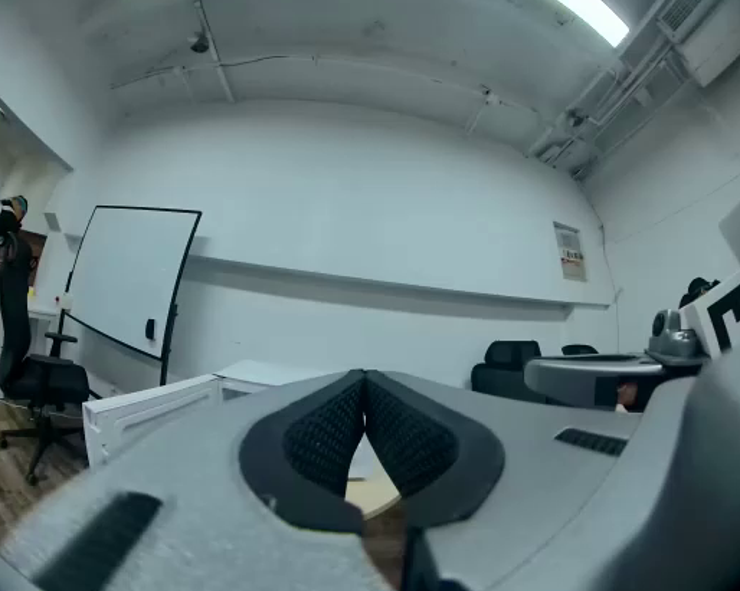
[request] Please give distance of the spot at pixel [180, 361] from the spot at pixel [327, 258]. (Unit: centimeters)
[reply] 119.8
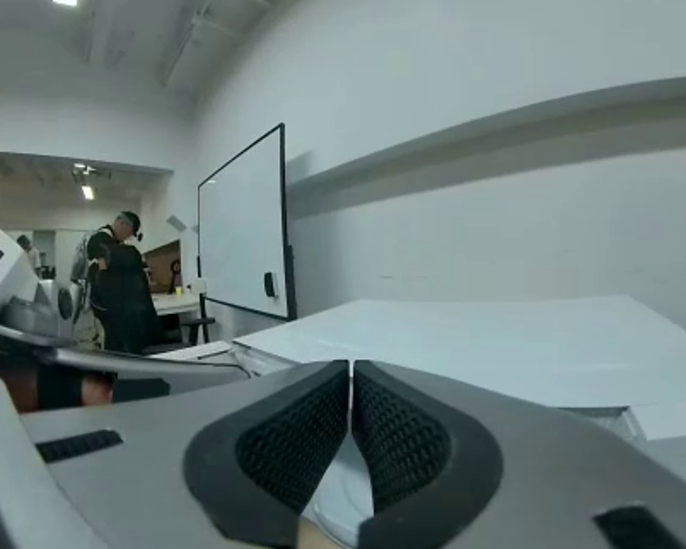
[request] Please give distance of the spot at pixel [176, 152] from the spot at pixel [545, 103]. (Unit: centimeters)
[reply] 318.5
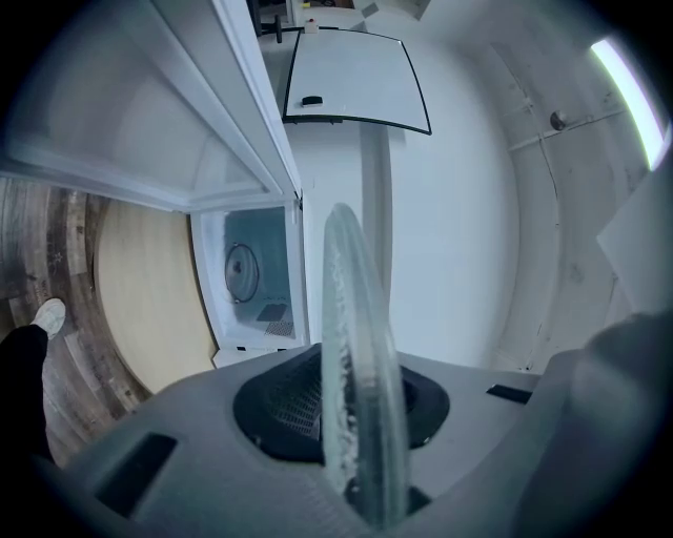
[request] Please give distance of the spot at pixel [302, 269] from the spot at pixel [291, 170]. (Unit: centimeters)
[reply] 16.9
